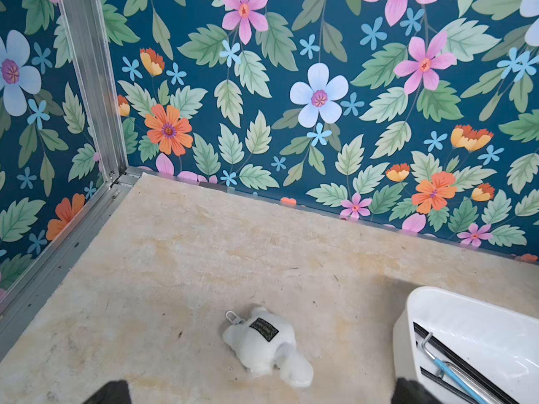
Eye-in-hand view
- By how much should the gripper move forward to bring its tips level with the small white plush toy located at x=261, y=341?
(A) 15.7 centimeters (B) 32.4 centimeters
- (A)
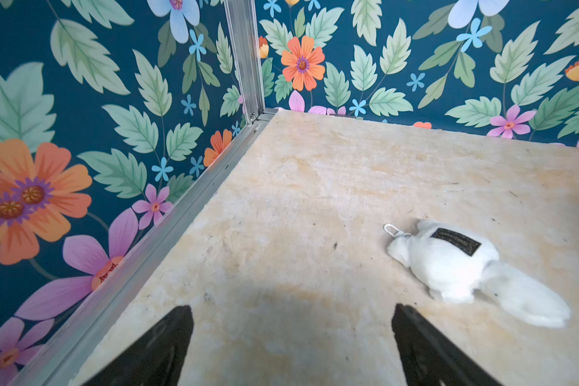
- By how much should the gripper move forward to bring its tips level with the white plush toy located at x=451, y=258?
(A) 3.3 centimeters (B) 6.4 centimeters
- (B)
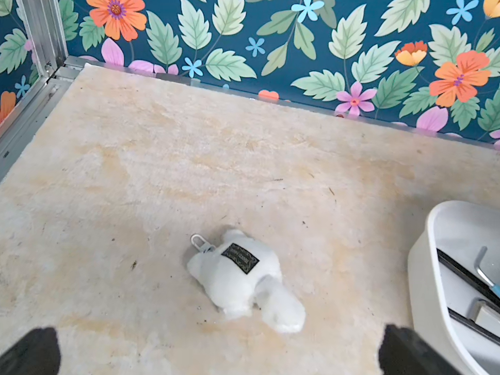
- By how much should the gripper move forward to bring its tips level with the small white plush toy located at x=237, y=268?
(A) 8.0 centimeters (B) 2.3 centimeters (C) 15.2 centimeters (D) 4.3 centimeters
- (C)
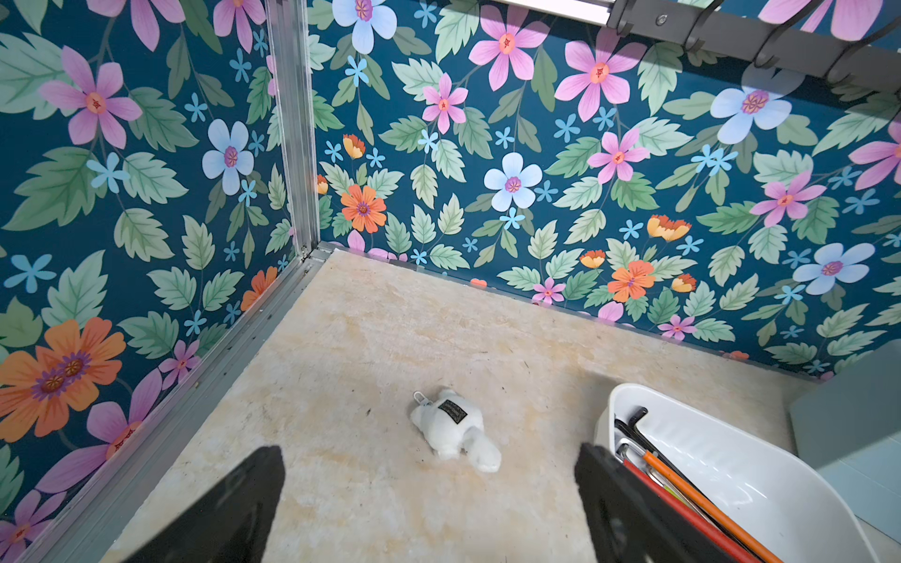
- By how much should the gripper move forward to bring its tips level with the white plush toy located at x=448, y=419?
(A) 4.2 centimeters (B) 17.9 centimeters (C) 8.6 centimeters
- (B)
